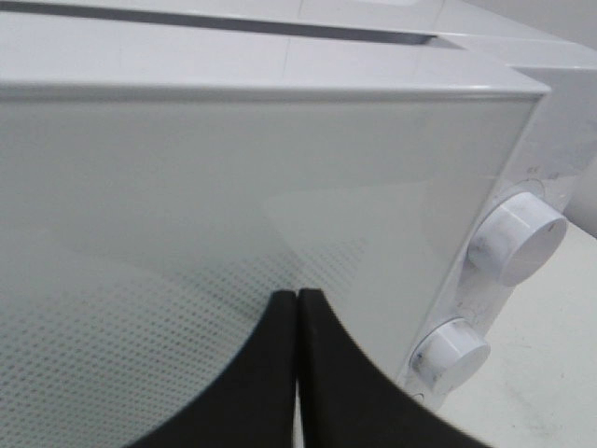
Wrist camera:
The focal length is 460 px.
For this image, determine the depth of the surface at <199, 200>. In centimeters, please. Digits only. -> 9.4
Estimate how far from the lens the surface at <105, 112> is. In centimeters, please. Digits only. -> 7.7
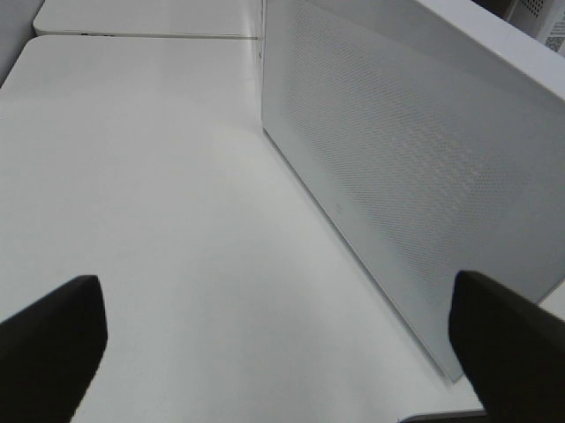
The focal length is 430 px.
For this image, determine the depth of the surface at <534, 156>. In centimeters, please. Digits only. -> 21.8
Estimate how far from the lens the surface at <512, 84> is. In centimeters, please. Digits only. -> 21.7
